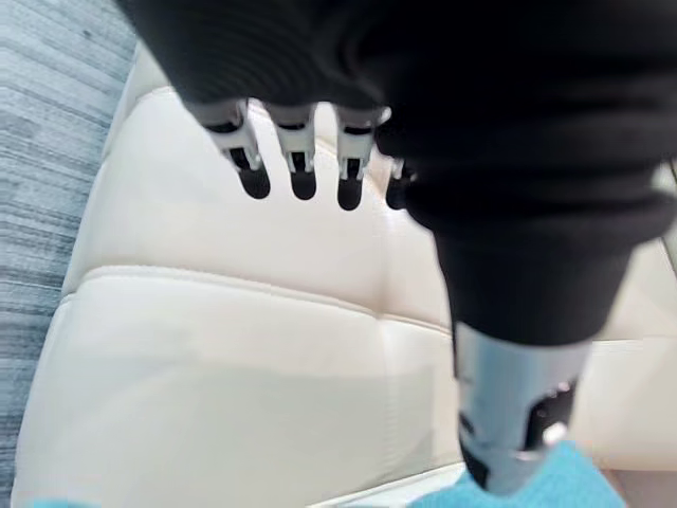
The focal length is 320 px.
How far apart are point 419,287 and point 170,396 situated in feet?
1.004

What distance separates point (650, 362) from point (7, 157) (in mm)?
1007

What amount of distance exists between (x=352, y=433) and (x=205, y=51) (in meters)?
0.310

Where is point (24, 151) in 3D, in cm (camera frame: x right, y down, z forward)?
(-48.4, -17.0, 47.5)

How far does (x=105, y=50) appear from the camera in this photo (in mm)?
582

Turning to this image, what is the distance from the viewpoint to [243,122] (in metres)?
0.103

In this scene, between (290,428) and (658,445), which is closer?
(290,428)

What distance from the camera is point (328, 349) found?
0.299 meters

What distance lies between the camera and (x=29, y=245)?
457 mm

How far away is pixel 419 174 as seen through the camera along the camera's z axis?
2.31 inches

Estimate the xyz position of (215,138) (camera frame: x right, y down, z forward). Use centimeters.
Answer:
(-4.5, -4.4, 11.1)

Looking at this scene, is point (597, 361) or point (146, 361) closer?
point (146, 361)

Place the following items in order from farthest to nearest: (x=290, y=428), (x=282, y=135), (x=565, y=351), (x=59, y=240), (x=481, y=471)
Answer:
(x=59, y=240), (x=290, y=428), (x=282, y=135), (x=481, y=471), (x=565, y=351)

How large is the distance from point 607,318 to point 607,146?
0.128ft

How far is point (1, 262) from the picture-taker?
1.421 feet

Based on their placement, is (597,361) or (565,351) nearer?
(565,351)

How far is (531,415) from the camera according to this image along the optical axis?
0.237ft

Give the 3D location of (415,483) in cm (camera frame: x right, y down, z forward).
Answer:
(7.3, 23.1, 33.7)

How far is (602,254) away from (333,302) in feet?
0.898

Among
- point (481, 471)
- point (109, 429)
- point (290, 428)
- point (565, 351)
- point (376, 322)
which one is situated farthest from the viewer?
point (376, 322)

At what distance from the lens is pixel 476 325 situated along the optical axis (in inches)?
2.63

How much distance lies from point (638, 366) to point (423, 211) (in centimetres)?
62.6

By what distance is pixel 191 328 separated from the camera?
0.736 feet
